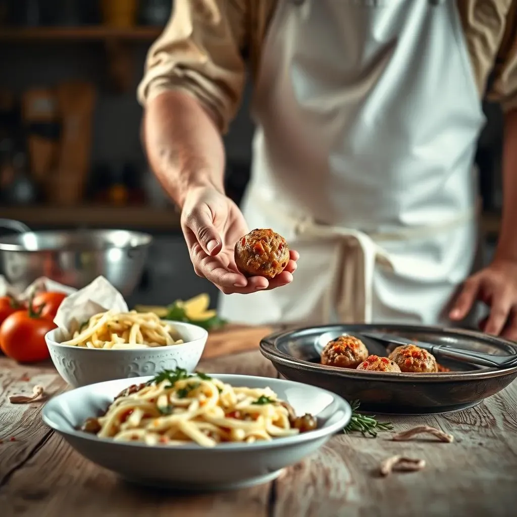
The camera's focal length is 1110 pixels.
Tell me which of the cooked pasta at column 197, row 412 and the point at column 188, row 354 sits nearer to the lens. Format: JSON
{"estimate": "cooked pasta at column 197, row 412"}
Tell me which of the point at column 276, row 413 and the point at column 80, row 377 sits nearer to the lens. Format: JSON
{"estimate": "point at column 276, row 413"}
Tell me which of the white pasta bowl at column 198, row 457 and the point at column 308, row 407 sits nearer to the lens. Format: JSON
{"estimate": "white pasta bowl at column 198, row 457"}
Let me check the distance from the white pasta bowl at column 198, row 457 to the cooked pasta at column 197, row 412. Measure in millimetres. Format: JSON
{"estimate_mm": 66}
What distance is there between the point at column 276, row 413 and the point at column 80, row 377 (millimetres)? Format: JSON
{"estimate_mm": 282}
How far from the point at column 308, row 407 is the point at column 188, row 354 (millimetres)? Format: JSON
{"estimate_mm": 204}
